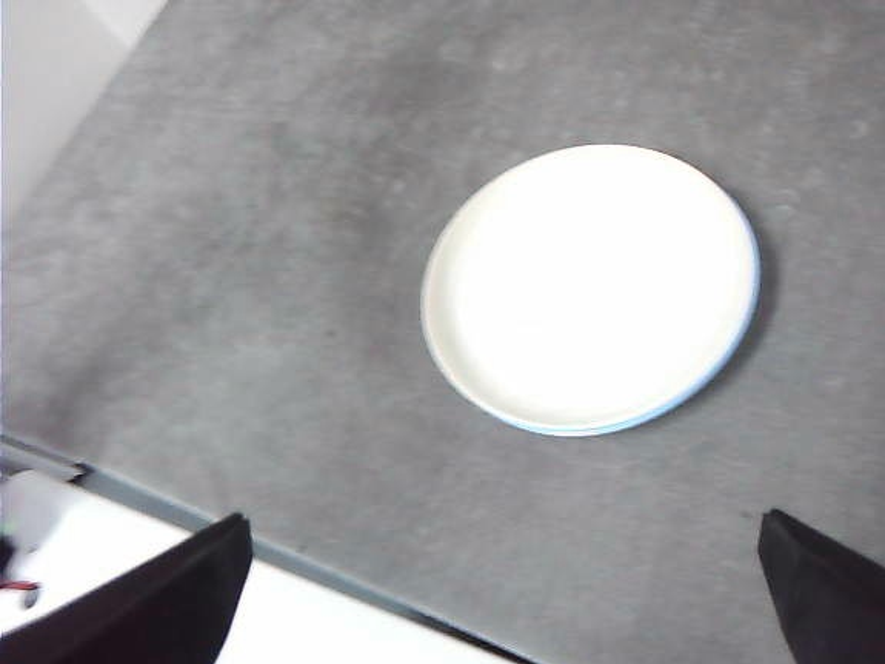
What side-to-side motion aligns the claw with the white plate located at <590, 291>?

55 millimetres to the right

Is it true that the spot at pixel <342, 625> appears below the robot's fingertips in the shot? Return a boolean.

true

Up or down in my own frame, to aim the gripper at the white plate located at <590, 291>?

down

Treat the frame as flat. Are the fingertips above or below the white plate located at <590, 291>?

below

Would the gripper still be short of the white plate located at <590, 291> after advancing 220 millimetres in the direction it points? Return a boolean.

true

